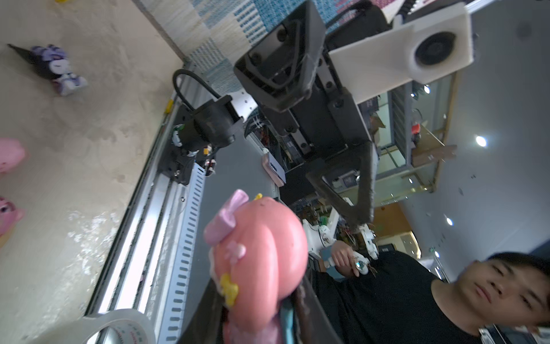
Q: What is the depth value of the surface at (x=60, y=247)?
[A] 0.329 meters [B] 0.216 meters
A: [B] 0.216 meters
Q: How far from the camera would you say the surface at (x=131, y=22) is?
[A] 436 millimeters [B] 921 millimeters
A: [A] 436 millimeters
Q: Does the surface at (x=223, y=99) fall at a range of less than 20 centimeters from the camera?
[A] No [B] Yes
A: [A] No
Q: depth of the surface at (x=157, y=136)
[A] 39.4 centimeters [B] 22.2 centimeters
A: [A] 39.4 centimeters
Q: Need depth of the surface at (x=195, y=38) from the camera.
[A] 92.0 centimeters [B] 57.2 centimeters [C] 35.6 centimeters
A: [B] 57.2 centimeters
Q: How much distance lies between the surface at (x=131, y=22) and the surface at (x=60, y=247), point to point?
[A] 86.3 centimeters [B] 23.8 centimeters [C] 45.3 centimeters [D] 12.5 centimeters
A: [C] 45.3 centimeters
